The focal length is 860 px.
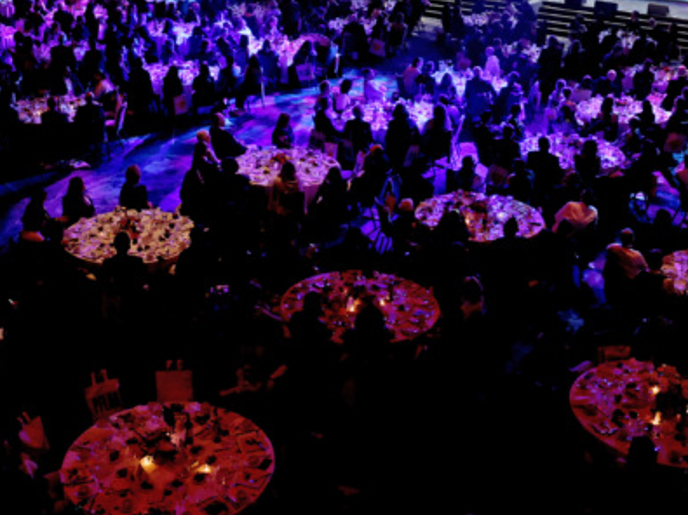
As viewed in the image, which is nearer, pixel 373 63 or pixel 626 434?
pixel 626 434

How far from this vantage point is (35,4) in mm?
17335

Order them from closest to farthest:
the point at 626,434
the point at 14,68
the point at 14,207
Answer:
the point at 626,434
the point at 14,207
the point at 14,68

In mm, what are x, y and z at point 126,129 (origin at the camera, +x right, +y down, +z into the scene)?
(-3397, -2003, 13228)

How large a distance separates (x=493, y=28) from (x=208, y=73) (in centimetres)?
652

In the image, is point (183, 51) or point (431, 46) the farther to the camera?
point (431, 46)

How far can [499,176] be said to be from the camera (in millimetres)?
9746

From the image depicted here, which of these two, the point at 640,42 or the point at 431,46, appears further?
the point at 431,46

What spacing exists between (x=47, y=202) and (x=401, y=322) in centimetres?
589

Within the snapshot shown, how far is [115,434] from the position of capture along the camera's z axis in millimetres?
5466

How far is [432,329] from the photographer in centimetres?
677

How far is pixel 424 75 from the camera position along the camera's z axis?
12659 millimetres

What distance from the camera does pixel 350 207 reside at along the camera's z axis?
9.92 meters

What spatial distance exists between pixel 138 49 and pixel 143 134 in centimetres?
270

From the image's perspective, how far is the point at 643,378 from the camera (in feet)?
19.9

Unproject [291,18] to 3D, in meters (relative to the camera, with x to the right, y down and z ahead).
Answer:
(-1.03, -4.74, 16.69)

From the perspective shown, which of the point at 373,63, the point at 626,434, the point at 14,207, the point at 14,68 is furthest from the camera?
the point at 373,63

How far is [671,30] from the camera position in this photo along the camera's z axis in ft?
55.9

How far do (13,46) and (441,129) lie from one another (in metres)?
9.26

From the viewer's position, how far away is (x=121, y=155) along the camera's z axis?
12475 millimetres

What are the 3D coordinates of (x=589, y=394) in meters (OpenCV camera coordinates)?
(1.67, 0.92, 5.93)

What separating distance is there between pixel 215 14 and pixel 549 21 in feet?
27.6

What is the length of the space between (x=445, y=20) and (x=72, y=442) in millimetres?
14128
